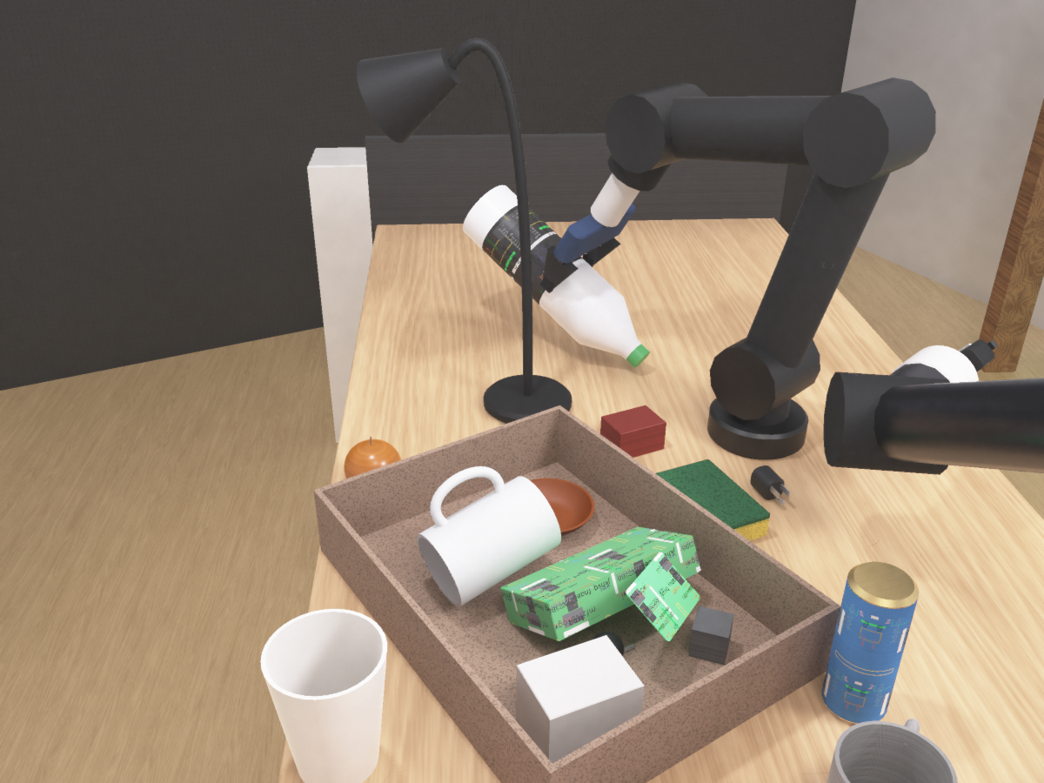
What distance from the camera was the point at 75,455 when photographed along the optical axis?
2843 millimetres

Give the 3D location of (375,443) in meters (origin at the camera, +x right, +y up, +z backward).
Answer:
(-0.160, -0.057, -1.049)

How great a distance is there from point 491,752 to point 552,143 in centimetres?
127.5

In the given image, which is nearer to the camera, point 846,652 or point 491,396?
point 846,652

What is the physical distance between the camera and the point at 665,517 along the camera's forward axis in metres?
0.968

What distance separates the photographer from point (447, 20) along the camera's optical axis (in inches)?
130.48

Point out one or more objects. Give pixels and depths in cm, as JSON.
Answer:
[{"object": "box", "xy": [635, 431], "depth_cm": 111.5}]

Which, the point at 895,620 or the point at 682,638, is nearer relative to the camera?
the point at 895,620

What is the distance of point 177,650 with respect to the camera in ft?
7.076

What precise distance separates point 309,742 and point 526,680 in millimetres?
168

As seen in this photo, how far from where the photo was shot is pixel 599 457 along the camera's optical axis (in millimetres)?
1040

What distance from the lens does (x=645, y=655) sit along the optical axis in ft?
2.794

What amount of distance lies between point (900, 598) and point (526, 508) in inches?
13.04

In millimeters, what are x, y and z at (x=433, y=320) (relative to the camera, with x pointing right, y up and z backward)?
(-134, 108, -1459)

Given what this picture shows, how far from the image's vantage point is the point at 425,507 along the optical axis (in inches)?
40.59

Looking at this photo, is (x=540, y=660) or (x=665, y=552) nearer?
(x=540, y=660)

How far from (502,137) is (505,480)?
0.887 metres

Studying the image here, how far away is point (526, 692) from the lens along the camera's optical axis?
749 millimetres
